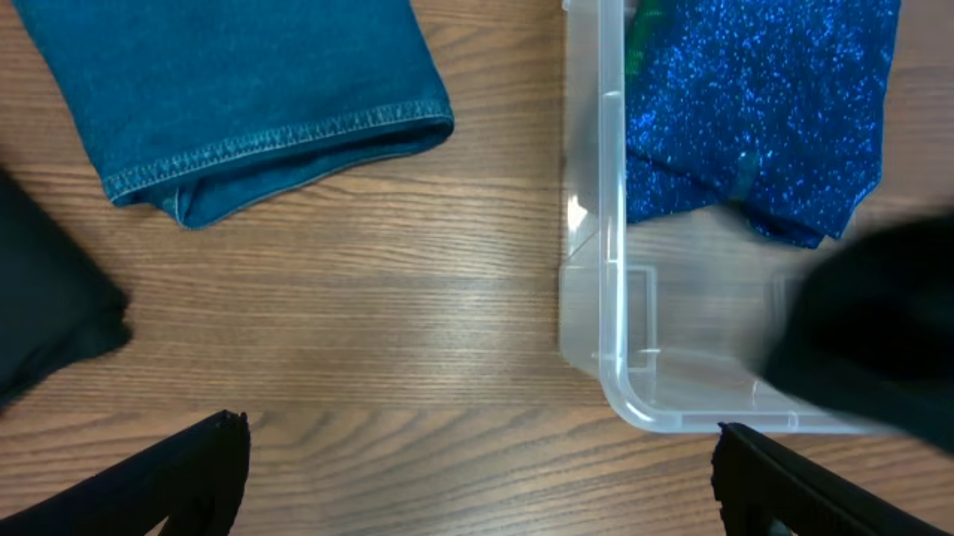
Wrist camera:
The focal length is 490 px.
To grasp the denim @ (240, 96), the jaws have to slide left.
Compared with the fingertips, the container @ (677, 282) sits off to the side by 5.8 in right.
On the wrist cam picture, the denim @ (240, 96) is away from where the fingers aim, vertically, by 1.5 in up.
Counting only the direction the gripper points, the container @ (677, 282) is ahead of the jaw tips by 9.8 in.
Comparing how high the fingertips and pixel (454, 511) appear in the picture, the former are higher.
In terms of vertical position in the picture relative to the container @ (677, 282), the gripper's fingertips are further down.
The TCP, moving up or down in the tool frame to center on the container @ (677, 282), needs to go 3.8 in down.
